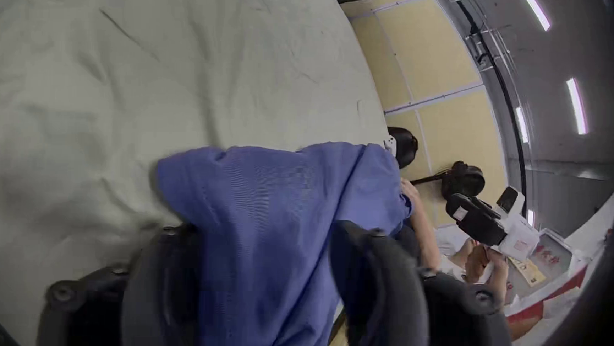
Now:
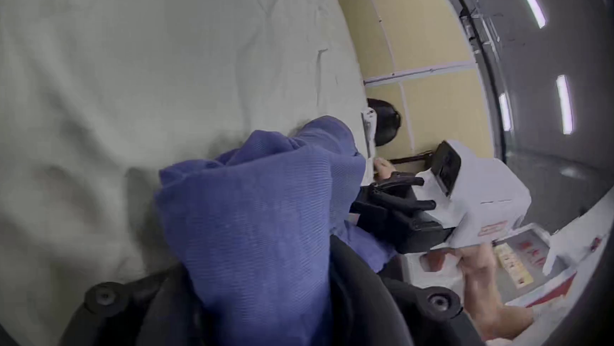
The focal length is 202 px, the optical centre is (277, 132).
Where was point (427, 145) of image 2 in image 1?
[444, 165]
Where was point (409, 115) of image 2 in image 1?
[425, 139]
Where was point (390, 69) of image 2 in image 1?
[406, 98]
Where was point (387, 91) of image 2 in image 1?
[405, 118]
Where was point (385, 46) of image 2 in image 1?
[401, 77]
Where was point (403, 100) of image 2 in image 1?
[419, 126]
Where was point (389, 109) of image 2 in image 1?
[407, 135]
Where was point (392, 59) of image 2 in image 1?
[407, 89]
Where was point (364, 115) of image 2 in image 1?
[386, 142]
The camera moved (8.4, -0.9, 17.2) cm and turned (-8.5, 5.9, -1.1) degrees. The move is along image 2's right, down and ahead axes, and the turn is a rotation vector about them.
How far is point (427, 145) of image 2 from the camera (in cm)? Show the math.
In image 1: (444, 165)
Lens distortion: too large to triangulate
Estimated depth ≈ 115.0 cm
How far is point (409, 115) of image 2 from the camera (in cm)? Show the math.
In image 1: (425, 139)
Lens distortion: too large to triangulate
Estimated depth ≈ 121.3 cm
